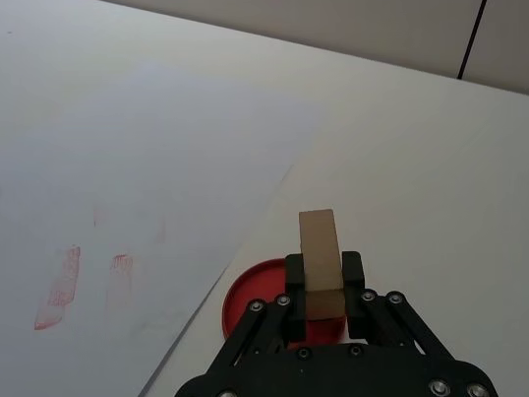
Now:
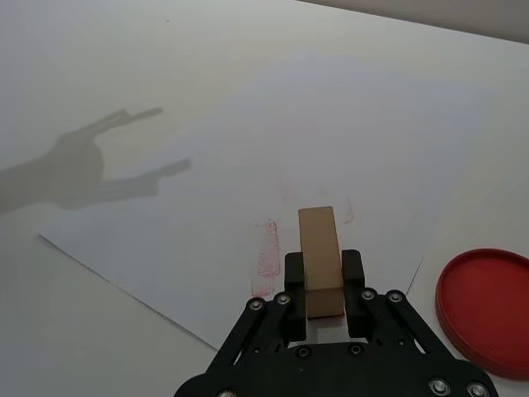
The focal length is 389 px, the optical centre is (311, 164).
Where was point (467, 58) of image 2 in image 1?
[303, 72]
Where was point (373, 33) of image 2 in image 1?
[219, 48]
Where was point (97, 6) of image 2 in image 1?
out of view
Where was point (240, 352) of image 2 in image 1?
on the gripper
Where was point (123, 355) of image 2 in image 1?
out of view
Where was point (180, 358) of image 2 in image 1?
out of view
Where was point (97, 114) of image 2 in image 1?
out of view
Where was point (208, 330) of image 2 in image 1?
out of view
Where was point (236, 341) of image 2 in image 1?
on the gripper
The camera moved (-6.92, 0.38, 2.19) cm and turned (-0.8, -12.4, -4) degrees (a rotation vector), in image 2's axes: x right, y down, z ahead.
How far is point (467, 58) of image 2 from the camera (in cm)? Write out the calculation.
In image 1: (303, 72)
Lens distortion: small
With the camera's turn undone = (303, 72) rotated by (0.8, 12.4, 4) degrees = (395, 67)
Parallax in x = 395 − 467 = -72 px
Pixels from centre = 395 − 311 = 84 px
Depth = (focal length × move right − pixels from centre × move ahead) ÷ parallax = (389 × (-6.92) − 84 × 2.19) ÷ (-72) = (-2691.88 − 183.96) ÷ (-72) = -2875.84 ÷ (-72) = 39.9 cm
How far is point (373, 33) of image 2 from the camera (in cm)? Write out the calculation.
In image 1: (219, 48)
Lens distortion: small
With the camera's turn undone = (219, 48) rotated by (0.8, 12.4, 4) degrees = (313, 42)
Parallax in x = 313 − 373 = -60 px
Pixels from centre = 313 − 311 = 2 px
Depth = (focal length × move right − pixels from centre × move ahead) ÷ parallax = (389 × (-6.92) − 2 × 2.19) ÷ (-60) = (-2691.88 − 4.38) ÷ (-60) = -2696.26 ÷ (-60) = 44.9 cm
